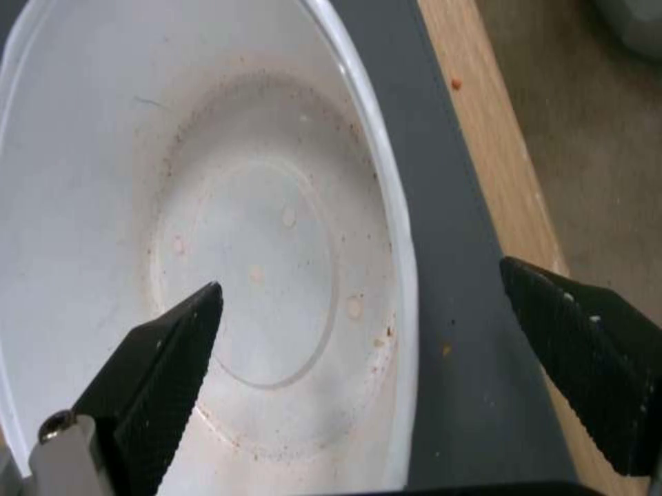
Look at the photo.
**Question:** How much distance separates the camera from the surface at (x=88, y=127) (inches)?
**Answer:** approx. 8.2 inches

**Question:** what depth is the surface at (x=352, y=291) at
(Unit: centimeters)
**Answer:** approx. 22.4 centimeters

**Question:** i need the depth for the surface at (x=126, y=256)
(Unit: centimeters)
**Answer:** approx. 24.3 centimeters

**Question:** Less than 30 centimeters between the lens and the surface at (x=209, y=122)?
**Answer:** yes

